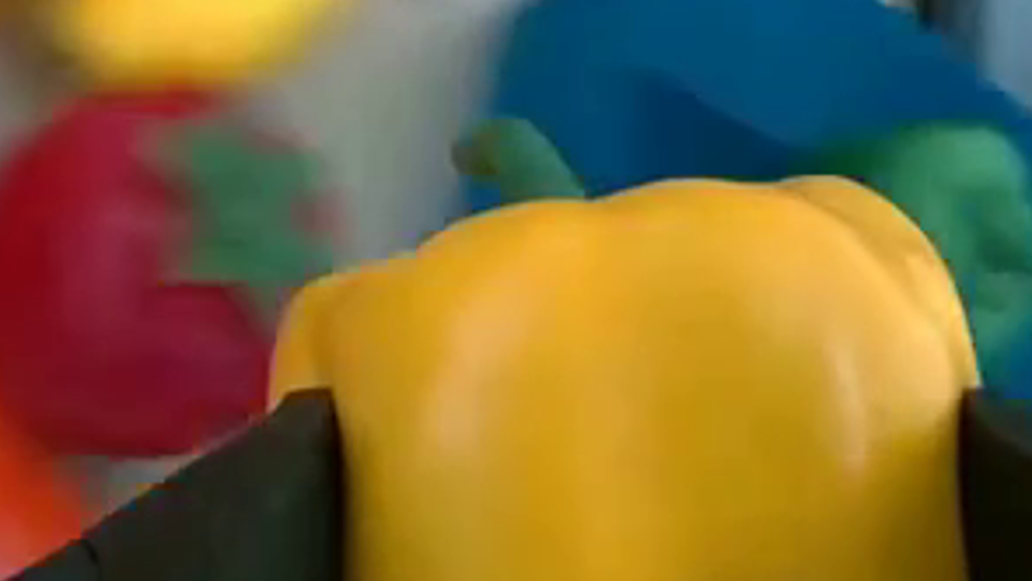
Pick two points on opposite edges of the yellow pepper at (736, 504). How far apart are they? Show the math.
Actual size ≈ 5.3 cm
Endpoints: (348, 504), (956, 504)
Apparent size = 956 - 348 = 608 px
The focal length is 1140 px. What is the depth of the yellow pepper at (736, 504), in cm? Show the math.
Depth = focal length × actual size / apparent size = 1140 × 5.3 / 608 = 9.9 cm
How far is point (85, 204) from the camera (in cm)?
18.0
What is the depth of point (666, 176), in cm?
34.3
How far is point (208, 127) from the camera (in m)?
0.195
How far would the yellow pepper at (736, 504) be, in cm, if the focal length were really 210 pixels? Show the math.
Depth = focal length × actual size / apparent size = 210 × 5.3 / 608 = 1.8 cm
